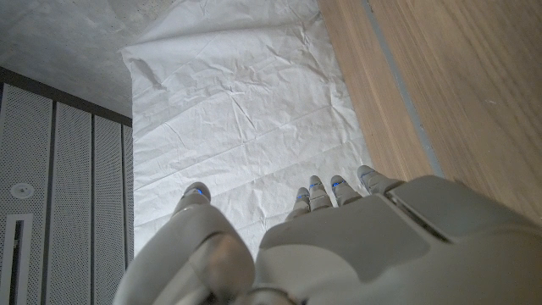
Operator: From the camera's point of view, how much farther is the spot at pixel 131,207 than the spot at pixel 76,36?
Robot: 447 millimetres
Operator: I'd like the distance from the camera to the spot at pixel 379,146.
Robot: 404 millimetres
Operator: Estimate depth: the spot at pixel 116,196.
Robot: 1294 millimetres
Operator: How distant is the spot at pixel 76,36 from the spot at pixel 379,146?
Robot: 1396 millimetres
